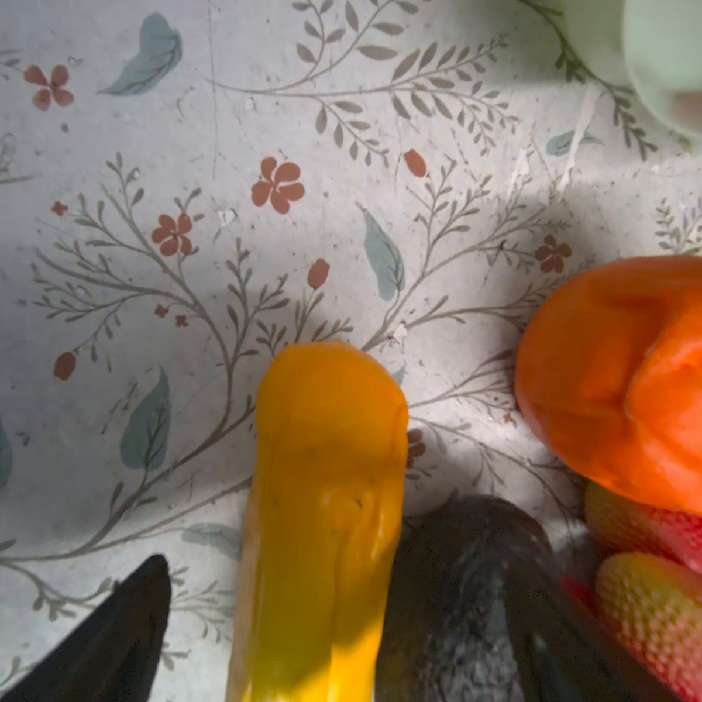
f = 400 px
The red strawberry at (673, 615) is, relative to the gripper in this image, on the right.
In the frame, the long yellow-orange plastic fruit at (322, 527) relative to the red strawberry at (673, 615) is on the left.
